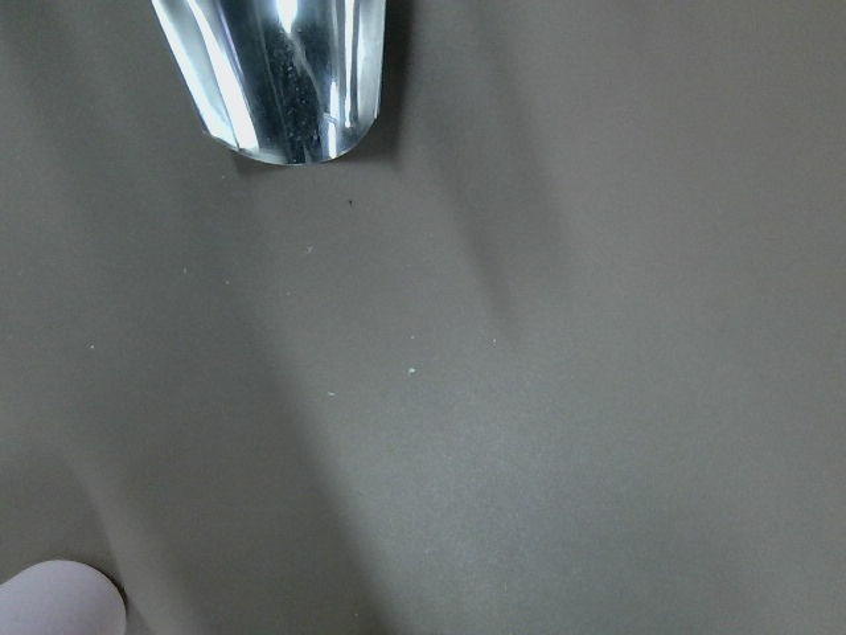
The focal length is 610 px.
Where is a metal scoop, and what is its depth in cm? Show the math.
Location: (271, 73)
Endpoints: (185, 82), (381, 82)
Apparent span = 381 − 185 = 196 px
Physical span ≈ 7.6 cm
Distance = focal length × physical span / apparent span = 610 × 7.6 / 196 = 23.7 cm
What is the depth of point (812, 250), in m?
0.28
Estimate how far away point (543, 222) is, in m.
0.27
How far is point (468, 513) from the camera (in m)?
0.29
